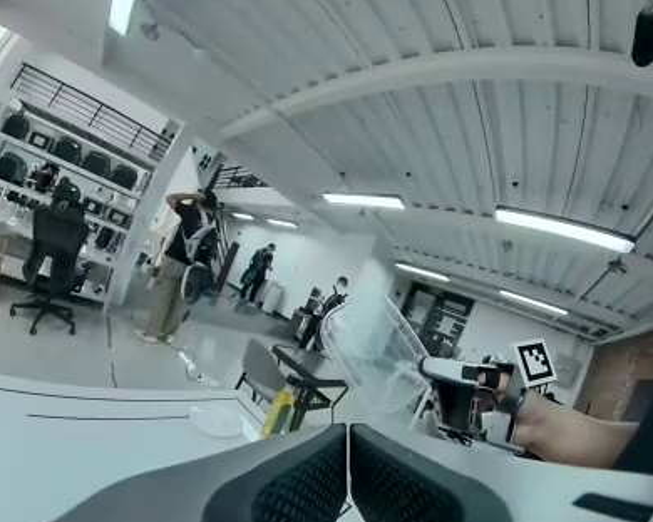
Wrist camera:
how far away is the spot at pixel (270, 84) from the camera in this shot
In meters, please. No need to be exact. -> 2.5
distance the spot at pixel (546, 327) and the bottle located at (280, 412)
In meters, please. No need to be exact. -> 6.0
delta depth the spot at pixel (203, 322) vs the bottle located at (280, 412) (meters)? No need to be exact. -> 3.7
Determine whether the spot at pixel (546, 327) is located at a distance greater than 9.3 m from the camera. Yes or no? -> no
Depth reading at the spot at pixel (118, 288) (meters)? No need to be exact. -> 3.1
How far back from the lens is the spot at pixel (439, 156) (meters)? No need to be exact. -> 2.5
